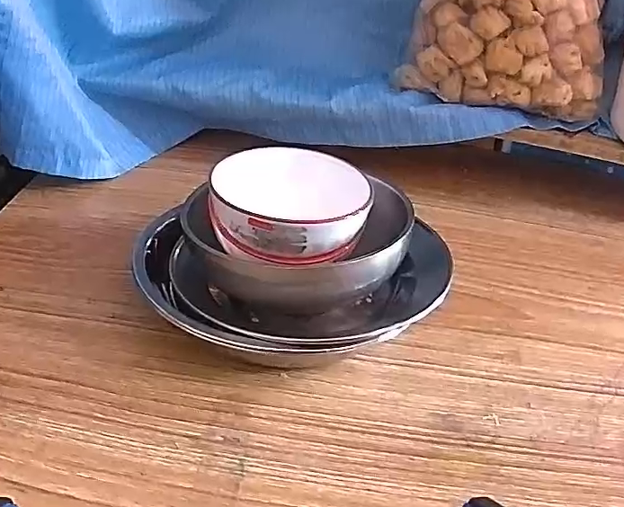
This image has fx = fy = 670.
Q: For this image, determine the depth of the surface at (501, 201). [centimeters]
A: Around 54.0 cm.
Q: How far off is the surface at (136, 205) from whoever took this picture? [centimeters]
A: The surface at (136, 205) sits about 47.3 cm away.
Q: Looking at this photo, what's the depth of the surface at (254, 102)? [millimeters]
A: It's roughly 514 mm from the lens.
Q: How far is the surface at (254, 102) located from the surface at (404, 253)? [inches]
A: ~8.7 in
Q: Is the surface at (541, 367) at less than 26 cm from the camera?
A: Nope.
